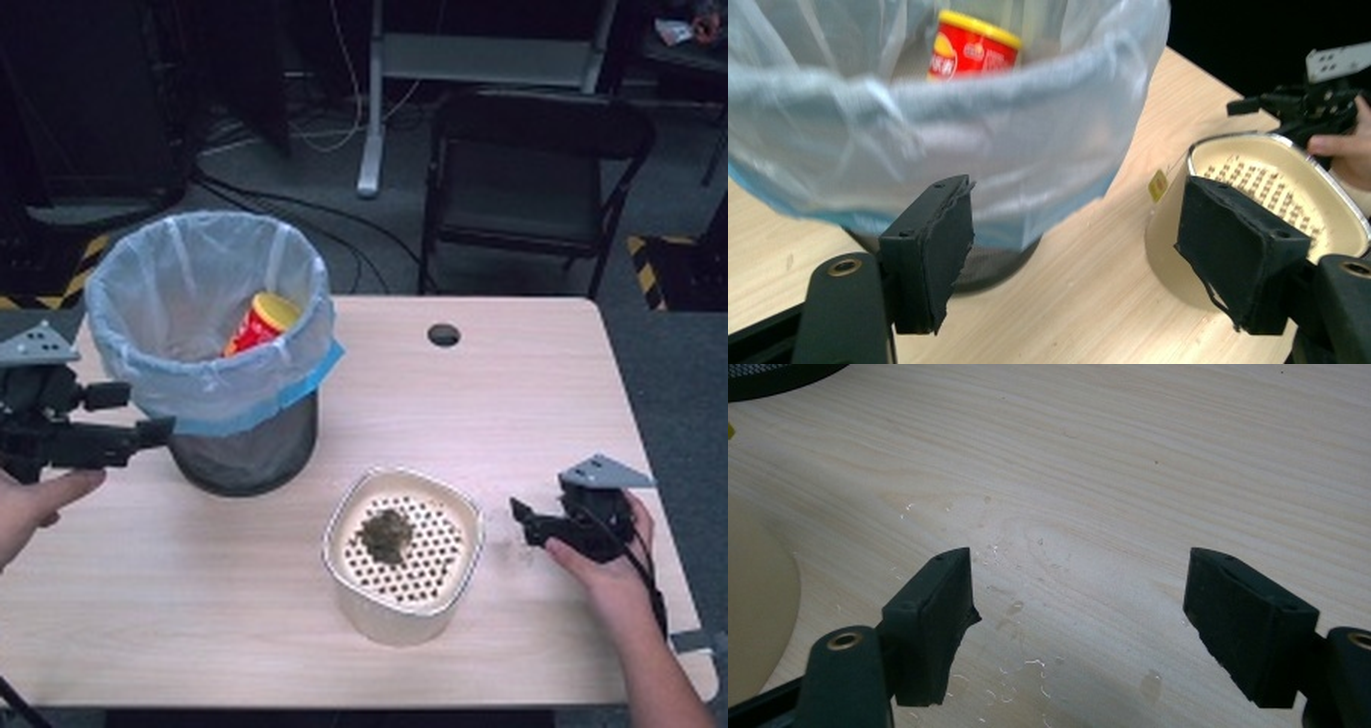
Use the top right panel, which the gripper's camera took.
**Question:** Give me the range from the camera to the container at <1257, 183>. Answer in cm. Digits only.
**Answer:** 32.6

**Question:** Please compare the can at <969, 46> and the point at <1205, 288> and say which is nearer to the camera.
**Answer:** can at <969, 46>

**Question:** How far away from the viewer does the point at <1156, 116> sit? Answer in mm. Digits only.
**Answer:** 532

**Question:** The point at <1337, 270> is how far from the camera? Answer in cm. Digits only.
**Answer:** 6.2

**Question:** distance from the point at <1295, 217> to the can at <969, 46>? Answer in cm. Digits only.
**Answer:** 32.0

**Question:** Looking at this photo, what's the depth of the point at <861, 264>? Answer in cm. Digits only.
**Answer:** 6.7

